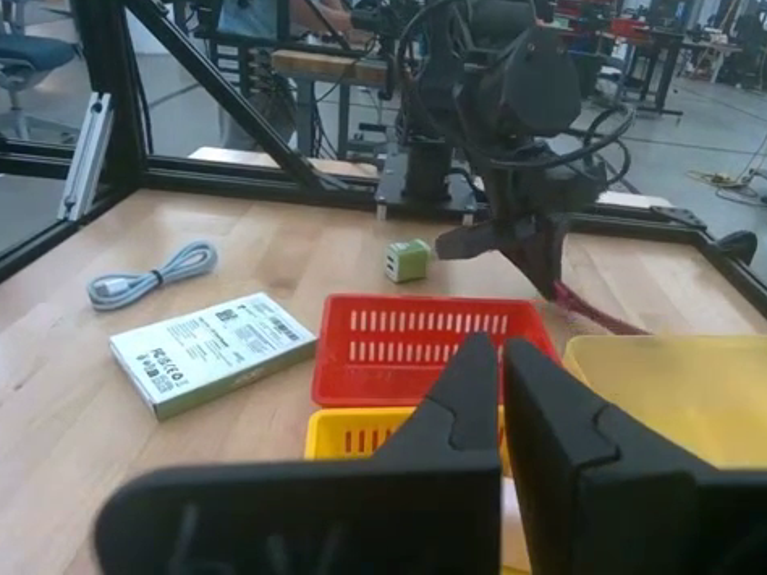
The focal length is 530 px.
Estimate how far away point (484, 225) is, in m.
0.447
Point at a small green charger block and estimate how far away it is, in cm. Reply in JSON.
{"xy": [408, 253], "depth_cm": 50.9}
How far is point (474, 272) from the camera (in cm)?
56.1
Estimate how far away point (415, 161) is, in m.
0.650
